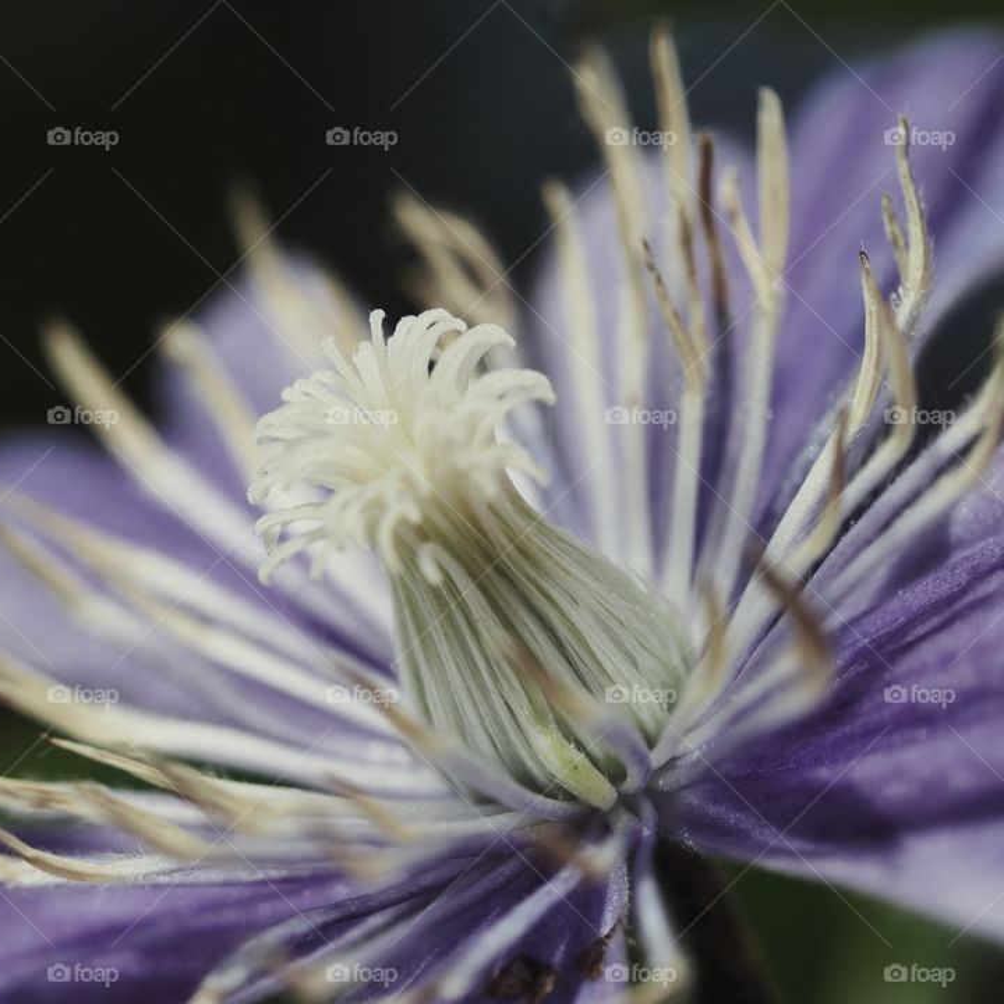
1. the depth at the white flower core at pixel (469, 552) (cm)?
9.1 centimetres.
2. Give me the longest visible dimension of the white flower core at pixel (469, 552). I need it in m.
0.016 metres.
